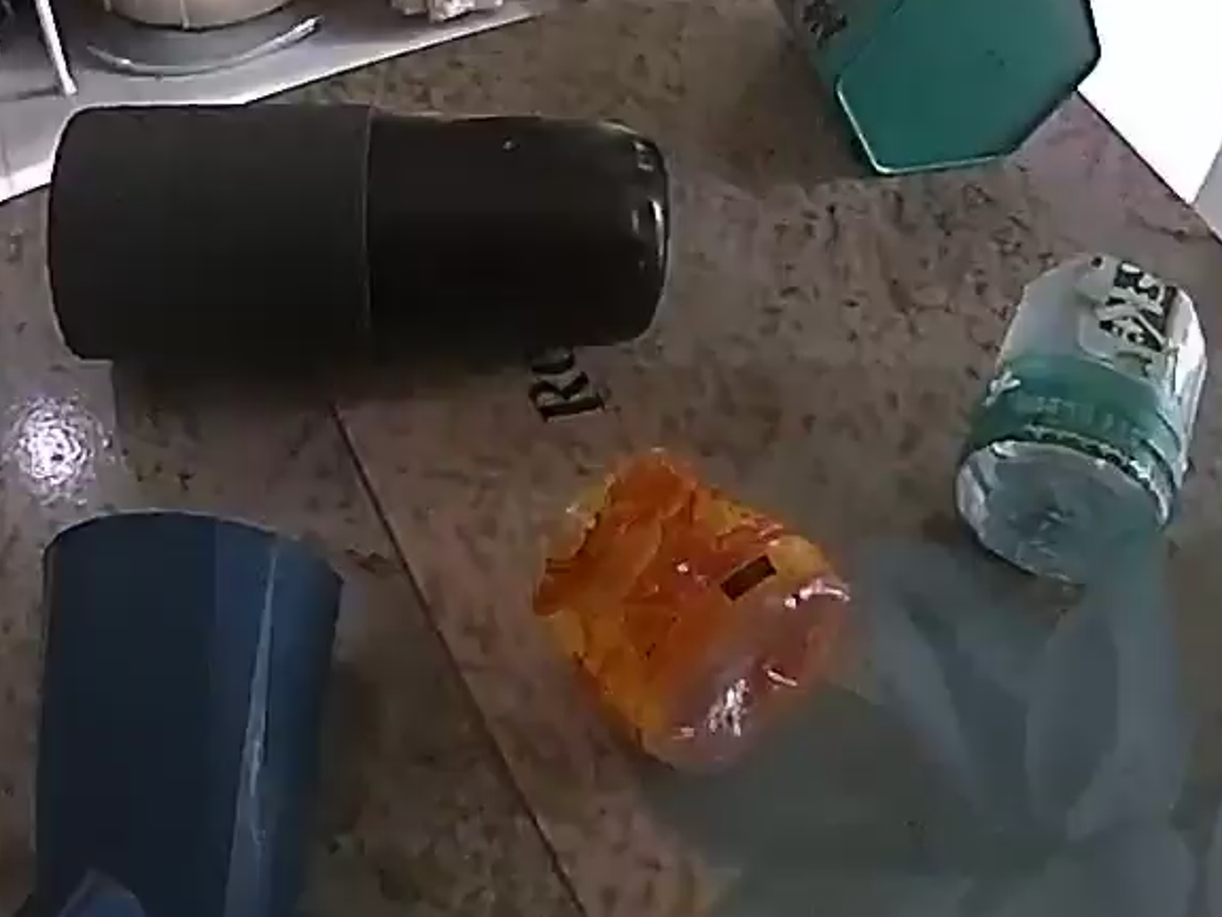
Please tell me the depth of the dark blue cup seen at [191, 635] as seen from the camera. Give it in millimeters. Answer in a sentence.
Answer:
The range from the camera to the dark blue cup seen at [191, 635] is 271 millimeters.
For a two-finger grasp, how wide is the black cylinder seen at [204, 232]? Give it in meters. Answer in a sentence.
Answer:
Side to side, the width of the black cylinder seen at [204, 232] is about 0.074 meters.
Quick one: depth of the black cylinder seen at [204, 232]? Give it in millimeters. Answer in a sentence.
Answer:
Looking through the camera, the black cylinder seen at [204, 232] is about 332 millimeters away.
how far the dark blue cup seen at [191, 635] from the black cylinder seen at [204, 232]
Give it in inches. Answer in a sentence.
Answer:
Measured in 3D, the distance from the dark blue cup seen at [191, 635] to the black cylinder seen at [204, 232] is 4.8 inches.
